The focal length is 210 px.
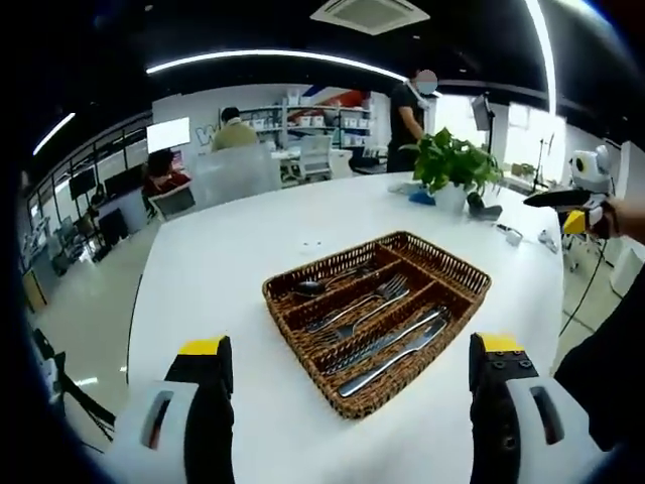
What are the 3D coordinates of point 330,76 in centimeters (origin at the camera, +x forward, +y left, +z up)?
(411.3, 28.5, 438.3)

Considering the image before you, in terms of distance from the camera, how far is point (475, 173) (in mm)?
572

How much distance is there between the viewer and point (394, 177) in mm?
1288

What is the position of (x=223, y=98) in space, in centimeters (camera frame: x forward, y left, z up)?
(354.5, 282.5, 357.6)

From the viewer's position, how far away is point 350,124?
4927 millimetres

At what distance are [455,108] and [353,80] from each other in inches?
109.79

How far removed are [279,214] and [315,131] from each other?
5.099m

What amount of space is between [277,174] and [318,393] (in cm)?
107.6

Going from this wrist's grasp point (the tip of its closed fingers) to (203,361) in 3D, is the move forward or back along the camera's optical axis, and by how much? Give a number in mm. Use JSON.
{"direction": "back", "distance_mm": 53}

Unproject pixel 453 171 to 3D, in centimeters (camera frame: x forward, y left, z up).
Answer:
(65.5, -40.3, 27.3)

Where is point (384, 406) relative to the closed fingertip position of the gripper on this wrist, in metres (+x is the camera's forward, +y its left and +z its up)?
(0.078, -0.055, -0.144)

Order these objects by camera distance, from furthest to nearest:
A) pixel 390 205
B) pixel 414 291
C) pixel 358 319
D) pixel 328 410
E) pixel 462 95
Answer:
pixel 462 95, pixel 390 205, pixel 414 291, pixel 358 319, pixel 328 410

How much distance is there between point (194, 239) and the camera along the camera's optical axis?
57.0 centimetres

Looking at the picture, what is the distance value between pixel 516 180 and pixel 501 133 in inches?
92.24

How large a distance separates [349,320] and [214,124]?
548.6cm

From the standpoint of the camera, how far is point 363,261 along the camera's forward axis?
1.505 feet

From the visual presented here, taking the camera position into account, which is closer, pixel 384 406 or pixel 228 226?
pixel 384 406

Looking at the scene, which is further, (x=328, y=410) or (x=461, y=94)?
(x=461, y=94)

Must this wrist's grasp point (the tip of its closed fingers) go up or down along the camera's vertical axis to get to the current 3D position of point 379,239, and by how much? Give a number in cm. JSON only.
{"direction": "up", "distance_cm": 6.9}

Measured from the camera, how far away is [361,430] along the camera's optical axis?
0.578 ft

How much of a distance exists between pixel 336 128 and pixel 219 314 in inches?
162.27

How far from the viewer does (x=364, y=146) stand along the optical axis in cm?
523.4

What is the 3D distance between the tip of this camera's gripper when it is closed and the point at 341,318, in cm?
21.7

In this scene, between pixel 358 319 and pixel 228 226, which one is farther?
pixel 228 226

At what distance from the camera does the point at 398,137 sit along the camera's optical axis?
1.401m

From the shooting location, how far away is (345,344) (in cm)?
24.9

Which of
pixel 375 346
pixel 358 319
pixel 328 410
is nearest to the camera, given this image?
pixel 328 410
